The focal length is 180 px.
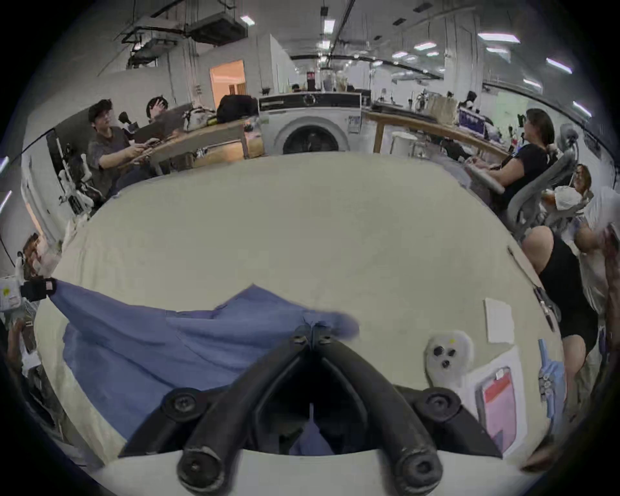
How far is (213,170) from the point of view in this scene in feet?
2.301

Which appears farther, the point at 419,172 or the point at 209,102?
the point at 209,102

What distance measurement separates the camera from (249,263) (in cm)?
30.7

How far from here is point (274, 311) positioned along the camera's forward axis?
0.217m

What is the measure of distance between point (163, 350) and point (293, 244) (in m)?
0.277

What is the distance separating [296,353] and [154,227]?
56.6 centimetres

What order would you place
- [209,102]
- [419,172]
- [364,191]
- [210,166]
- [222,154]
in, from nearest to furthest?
[364,191], [419,172], [210,166], [222,154], [209,102]

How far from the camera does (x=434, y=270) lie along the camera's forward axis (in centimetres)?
27.9

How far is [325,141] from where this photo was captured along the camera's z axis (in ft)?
3.305

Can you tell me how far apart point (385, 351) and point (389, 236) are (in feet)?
0.721

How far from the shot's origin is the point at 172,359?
166 millimetres

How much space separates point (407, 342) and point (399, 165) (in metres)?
0.686

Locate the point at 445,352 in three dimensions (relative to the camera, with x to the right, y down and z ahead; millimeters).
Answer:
(162, 126, 157)

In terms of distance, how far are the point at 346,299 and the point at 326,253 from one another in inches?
3.63

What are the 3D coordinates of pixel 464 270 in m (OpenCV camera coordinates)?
(0.300, 0.042, 0.273)

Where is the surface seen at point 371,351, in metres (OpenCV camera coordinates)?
(0.078, 0.130, 0.200)

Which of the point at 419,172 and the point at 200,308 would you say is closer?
the point at 200,308

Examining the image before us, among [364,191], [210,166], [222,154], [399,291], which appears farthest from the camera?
[222,154]

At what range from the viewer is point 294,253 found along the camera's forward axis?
31.9 centimetres

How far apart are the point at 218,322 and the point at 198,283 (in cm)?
11.9

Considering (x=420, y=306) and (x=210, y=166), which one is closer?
(x=420, y=306)

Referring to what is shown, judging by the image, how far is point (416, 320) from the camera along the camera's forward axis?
0.724ft

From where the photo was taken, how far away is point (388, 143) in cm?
183.8
